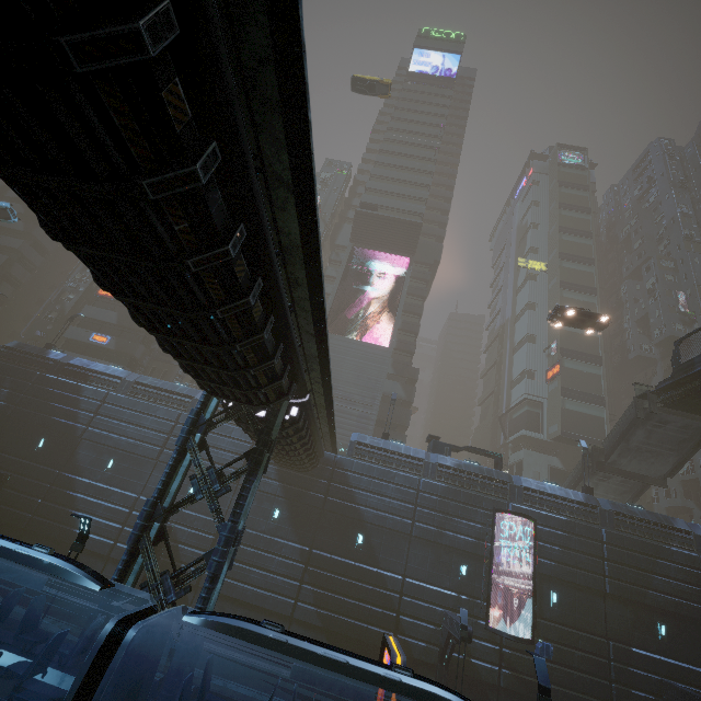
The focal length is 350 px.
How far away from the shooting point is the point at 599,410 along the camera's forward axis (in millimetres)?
44375

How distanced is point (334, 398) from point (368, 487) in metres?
15.4

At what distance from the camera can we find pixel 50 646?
6.65 m

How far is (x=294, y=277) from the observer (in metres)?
8.12

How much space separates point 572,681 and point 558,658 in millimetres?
1109

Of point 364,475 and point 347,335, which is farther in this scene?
point 347,335

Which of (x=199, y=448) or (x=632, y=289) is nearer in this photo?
(x=199, y=448)

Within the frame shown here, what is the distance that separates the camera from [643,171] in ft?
227

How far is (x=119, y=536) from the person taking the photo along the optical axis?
22.2 metres

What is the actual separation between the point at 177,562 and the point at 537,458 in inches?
1605

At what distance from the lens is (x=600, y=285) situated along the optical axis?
56.9m

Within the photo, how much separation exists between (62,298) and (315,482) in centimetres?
4198

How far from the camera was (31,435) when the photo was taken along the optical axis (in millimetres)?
25234

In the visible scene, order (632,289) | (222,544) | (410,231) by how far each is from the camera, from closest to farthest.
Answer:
1. (222,544)
2. (410,231)
3. (632,289)

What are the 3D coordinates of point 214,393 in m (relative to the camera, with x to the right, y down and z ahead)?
(-4.50, 1.43, 11.57)

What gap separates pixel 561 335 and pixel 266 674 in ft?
164

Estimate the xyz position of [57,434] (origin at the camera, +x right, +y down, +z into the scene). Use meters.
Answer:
(-21.15, 6.05, 25.30)

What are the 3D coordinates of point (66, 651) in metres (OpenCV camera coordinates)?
(-6.09, 6.44, 7.51)

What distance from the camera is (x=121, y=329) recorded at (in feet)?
133

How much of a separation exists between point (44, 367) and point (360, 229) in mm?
37433

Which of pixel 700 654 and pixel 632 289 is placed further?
pixel 632 289

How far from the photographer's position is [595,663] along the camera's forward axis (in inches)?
776

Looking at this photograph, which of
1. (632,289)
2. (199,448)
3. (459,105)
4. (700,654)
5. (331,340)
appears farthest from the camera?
(459,105)
